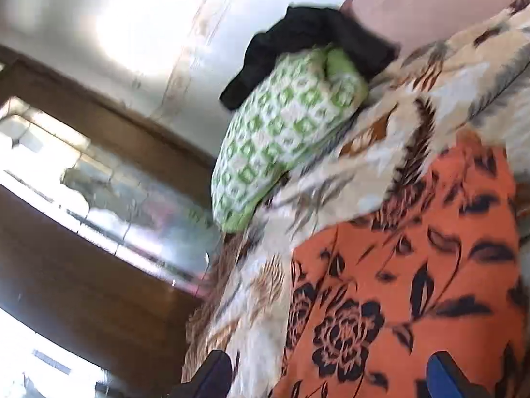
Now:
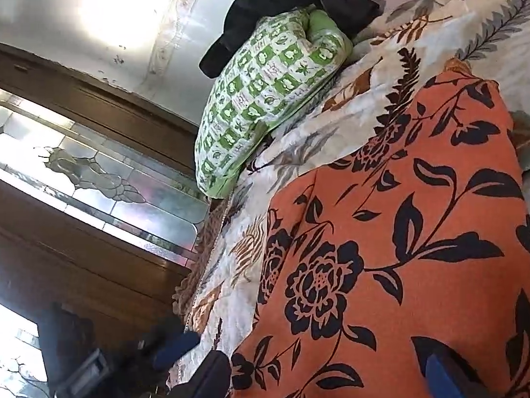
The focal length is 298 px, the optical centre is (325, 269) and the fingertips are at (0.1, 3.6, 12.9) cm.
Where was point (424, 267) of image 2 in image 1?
[432, 323]
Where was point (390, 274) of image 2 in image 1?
[405, 329]
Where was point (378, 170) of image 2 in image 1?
[396, 234]
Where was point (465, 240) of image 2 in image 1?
[465, 301]
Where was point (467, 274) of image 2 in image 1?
[465, 329]
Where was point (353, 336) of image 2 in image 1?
[372, 380]
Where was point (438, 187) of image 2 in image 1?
[447, 254]
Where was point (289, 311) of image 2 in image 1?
[317, 358]
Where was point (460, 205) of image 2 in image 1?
[463, 271]
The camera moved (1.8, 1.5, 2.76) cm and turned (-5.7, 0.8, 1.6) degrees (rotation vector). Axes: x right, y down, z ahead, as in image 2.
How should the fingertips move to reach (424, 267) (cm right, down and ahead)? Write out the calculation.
Match in image 1: (432, 323)
Lens distortion: too large to triangulate
Estimated depth ≈ 13.2 cm
Right of the camera ≈ 4.6 cm
Down from the camera ≈ -0.1 cm
From the fingertips = (right, down, depth) − fingertips = (4.6, -0.1, 13.2) − (0.1, 3.6, 12.9) = (4.5, -3.7, 0.3) cm
Between the fingers? no
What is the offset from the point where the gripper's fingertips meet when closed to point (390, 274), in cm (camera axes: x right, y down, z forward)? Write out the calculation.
Match in image 1: (405, 329)
Lens distortion: too large to triangulate
Estimated depth ≈ 14.8 cm
Right of the camera = (x − centre x) × depth ÷ focal length = (390 − 325) × 14.8 ÷ 298 = 3.2 cm
Down from the camera = (y − centre y) × depth ÷ focal length = (274 − 269) × 14.8 ÷ 298 = 0.2 cm
From the fingertips = (right, down, depth) − fingertips = (3.2, 0.2, 14.8) − (0.1, 3.6, 12.9) = (3.1, -3.4, 1.9) cm
Between the fingers? no
